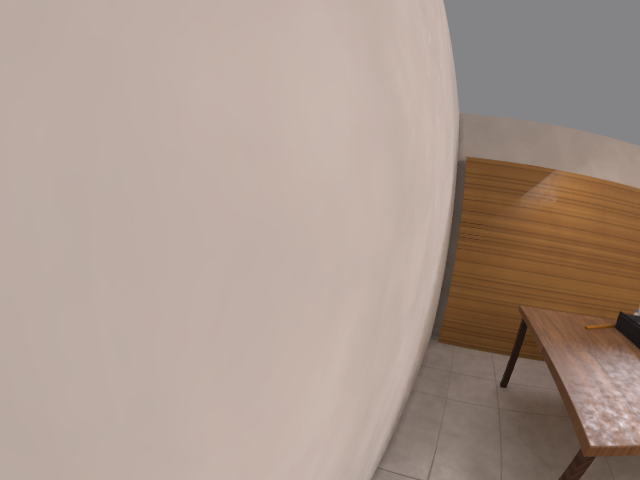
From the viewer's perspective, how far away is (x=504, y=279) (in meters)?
2.570

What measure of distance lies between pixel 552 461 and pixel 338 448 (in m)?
1.912

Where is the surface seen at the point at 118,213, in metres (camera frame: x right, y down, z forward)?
(-0.069, -0.009, 0.083)

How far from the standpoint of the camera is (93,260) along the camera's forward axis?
0.076m

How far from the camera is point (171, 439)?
10.8 centimetres

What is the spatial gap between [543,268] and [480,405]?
5.129 ft

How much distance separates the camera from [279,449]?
21.0 centimetres

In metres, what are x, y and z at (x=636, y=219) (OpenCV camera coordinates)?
(3.381, -0.219, 1.748)

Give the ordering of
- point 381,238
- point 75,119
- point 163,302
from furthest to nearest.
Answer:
point 381,238 → point 163,302 → point 75,119

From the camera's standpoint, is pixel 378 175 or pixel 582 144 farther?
pixel 582 144

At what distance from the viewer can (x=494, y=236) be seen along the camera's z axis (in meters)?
2.603

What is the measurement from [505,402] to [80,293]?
2657 mm

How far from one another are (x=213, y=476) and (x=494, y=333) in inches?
129.26

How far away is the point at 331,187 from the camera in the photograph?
0.224 meters

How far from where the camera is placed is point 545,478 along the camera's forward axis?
0.910m

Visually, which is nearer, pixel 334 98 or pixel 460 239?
pixel 334 98

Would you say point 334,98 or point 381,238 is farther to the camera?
point 381,238

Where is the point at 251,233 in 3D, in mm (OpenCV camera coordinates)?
(-36, -3, 149)

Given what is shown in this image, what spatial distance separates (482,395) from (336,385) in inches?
92.33

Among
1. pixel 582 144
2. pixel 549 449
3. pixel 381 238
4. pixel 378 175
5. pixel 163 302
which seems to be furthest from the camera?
pixel 582 144

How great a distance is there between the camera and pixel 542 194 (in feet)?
7.610

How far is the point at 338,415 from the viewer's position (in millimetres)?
347

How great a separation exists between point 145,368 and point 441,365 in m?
2.875
